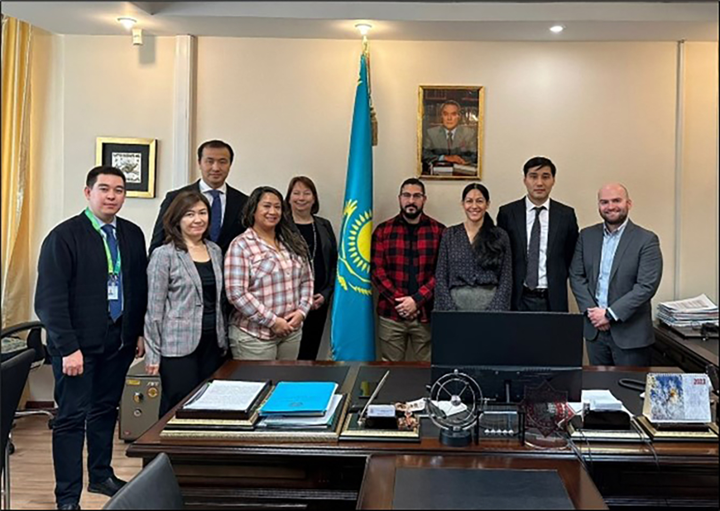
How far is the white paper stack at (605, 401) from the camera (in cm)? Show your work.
Edges: (581, 402), (622, 402)
Actual size ≈ 11.8 cm
Size in pixels = 622 − 581 = 41 px
Focal length ≈ 710 px
Distance from the camera = focal length × actual size ÷ size in pixels = 710 × 11.8 ÷ 41 = 204.3 cm
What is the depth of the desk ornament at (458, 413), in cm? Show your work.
Edges: (454, 370), (454, 447)
Actual size ≈ 20.9 cm
Size in pixels = 447 − 370 = 77 px
Distance from the camera = focal length × actual size ÷ size in pixels = 710 × 20.9 ÷ 77 = 192.7 cm
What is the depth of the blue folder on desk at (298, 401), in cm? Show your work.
Edges: (259, 414), (337, 385)
Actual size ≈ 24.1 cm
Size in pixels = √((337 − 259)² + (414 − 385)²) = 83 px
Distance from the camera = focal length × actual size ÷ size in pixels = 710 × 24.1 ÷ 83 = 206.2 cm
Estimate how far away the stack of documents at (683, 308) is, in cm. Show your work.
Edges: (656, 314), (718, 307)
Actual size ≈ 34.1 cm
Size in pixels = √((718 − 656)² + (314 − 307)²) = 62 px
Distance from the camera = focal length × actual size ÷ size in pixels = 710 × 34.1 ÷ 62 = 390.5 cm
